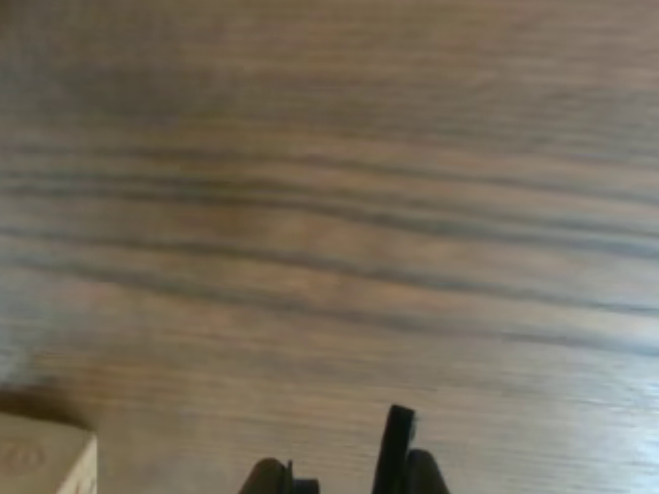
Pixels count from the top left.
From the lens, pixel (x=262, y=369) is about 6 in away.
Between pixel (x=430, y=25) and pixel (x=553, y=396), the one that comes first in depth is pixel (x=430, y=25).
The camera sees pixel (x=55, y=265) at a depth of 5 in.
Looking through the camera, pixel (x=557, y=267) is about 5 in away.
Relative to the camera, pixel (x=291, y=303) sits at a depth of 5 in.
